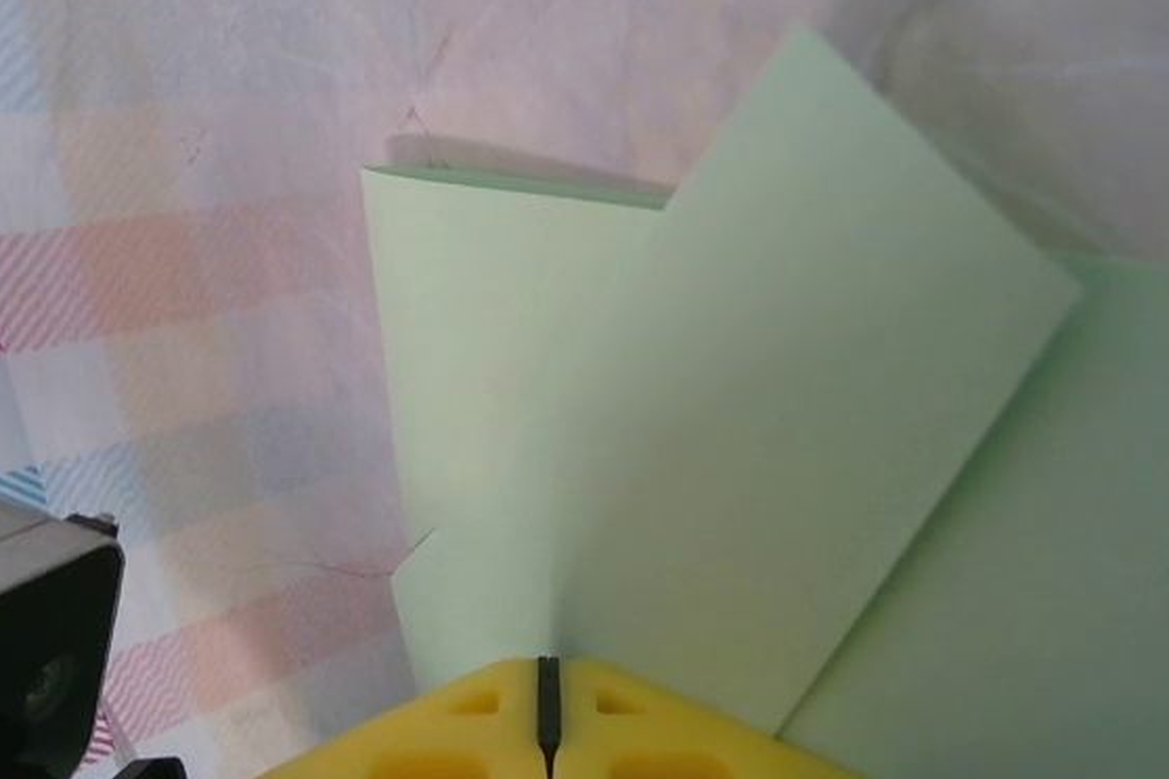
A gripper closing on the paper @ (761, 409) needs an opening of about 33 mm.
The paper @ (761, 409) lies at roughly 62 mm from the camera.
